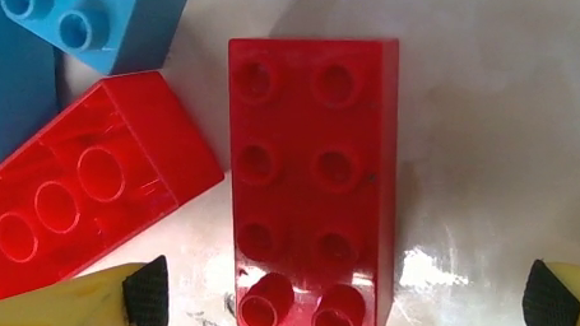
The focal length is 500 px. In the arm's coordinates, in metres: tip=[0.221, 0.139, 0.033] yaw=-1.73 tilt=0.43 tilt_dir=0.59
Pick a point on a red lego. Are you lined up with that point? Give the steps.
Red lego: at (314, 184)
Spot straight below the gripper: (353, 273)
Offset right in the picture ~ -0.008 m
Offset up in the picture ~ 0.018 m
Picture right, in the arm's axes = (cos(yaw), sin(yaw)) = (cos(-1.73), sin(-1.73)) = (-0.159, -0.987)
Picture up, in the arm's axes = (-sin(yaw), cos(yaw)) = (0.987, -0.159)
Move = offset right * picture right + offset up * picture up = -0.008 * (-0.159, -0.987) + 0.018 * (0.987, -0.159) = (0.019, 0.005) m
Target = tip + move = (0.221, 0.139) + (0.019, 0.005) = (0.240, 0.144) m
Distance to move = sqrt(0.019**2 + 0.005**2) = 0.01965 m
Lined up (within 0.02 m)? 0.01965 < 0.02, so yes
